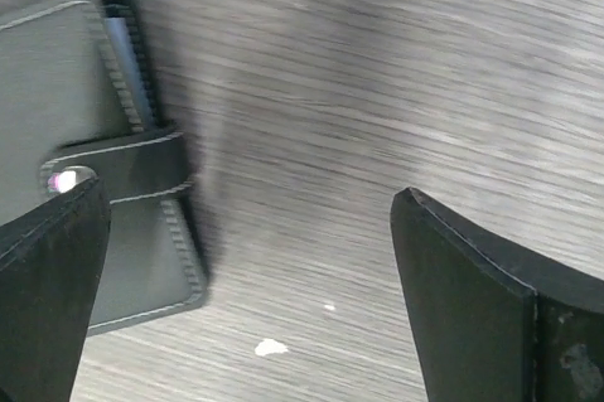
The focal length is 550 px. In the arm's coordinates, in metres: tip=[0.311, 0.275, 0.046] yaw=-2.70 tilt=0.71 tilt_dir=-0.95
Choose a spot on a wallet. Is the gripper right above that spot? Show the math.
Wallet: at (69, 122)
Going straight down, the gripper lands at: (265, 167)
Offset right in the image ≈ -0.056 m
Offset up in the image ≈ 0.017 m
Image right, in the arm's axes = (cos(yaw), sin(yaw)) = (cos(-2.70), sin(-2.70)) = (-0.904, -0.427)
Image up, in the arm's axes = (-sin(yaw), cos(yaw)) = (0.427, -0.904)
Move = offset right × image right + offset up × image up = -0.056 × (-0.904, -0.427) + 0.017 × (0.427, -0.904) = (0.058, 0.009) m
Goal = tip + move = (0.311, 0.275) + (0.058, 0.009) = (0.369, 0.284) m
Length of the move = √(0.058² + 0.009²) = 0.059 m
Lined up (within 0.02 m)? 0.059 ≥ 0.02, so no
